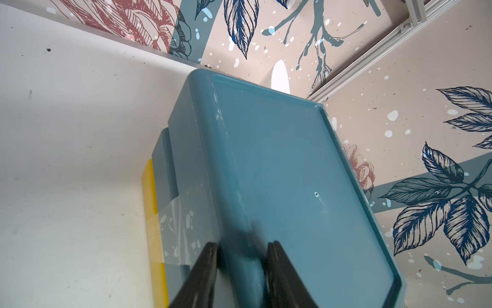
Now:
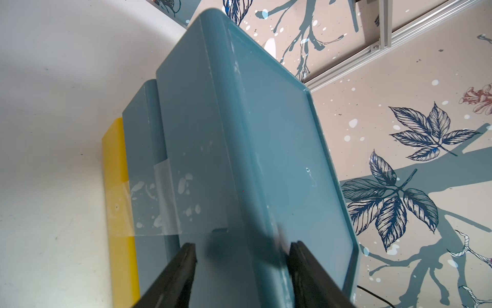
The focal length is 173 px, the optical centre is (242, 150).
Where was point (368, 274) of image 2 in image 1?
[445, 293]
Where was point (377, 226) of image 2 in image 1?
[448, 234]
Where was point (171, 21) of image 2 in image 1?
[184, 65]
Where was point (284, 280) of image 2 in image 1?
moved
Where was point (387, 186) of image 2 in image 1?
[452, 185]
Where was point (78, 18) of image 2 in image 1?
[109, 94]
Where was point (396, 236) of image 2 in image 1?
[477, 245]
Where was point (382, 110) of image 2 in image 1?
[428, 95]
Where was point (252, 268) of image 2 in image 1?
moved
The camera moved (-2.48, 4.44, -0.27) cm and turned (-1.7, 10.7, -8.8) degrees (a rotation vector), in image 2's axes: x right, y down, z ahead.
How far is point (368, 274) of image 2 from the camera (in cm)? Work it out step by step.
Same point in image 1: (445, 293)
Lens distortion: small, but non-square pixels can throw off triangulation
Estimated depth ≈ 65.3 cm
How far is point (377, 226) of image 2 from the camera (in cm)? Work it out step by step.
Same point in image 1: (448, 234)
Lens distortion: small, but non-square pixels can throw off triangulation
Estimated depth ≈ 64.6 cm
